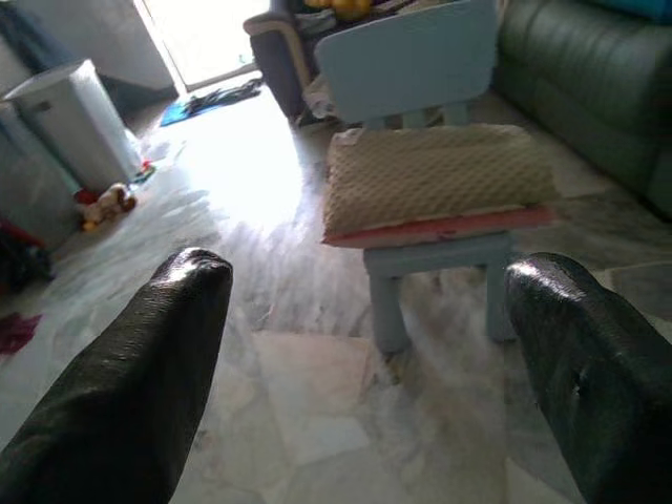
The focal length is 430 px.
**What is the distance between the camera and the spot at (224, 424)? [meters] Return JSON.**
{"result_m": 1.015}

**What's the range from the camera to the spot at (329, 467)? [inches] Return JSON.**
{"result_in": 34.7}

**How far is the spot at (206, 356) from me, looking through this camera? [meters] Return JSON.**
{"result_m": 0.086}

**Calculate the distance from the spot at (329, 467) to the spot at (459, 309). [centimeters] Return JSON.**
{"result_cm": 48.9}

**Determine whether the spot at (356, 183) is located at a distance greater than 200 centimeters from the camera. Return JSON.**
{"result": false}

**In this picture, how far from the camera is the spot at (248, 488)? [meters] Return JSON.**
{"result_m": 0.891}

